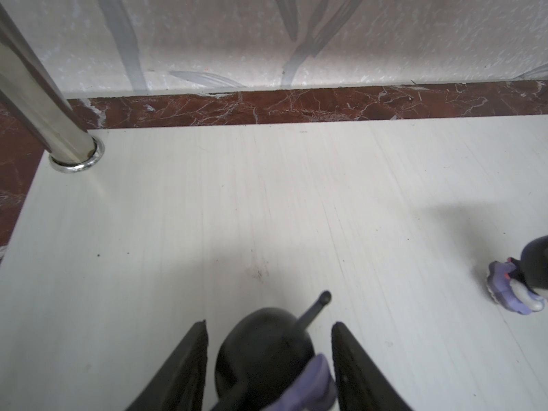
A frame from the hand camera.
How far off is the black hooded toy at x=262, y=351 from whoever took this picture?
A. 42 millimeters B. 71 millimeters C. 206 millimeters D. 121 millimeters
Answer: B
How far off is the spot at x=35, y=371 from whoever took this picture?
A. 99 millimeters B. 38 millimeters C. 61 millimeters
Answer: A
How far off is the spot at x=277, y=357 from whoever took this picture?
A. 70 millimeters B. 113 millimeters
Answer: A
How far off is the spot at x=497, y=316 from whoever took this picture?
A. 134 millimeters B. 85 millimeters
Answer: A
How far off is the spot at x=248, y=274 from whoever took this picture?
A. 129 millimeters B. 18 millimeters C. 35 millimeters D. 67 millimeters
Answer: A
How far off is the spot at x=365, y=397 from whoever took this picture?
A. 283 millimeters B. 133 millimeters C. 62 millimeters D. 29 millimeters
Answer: C
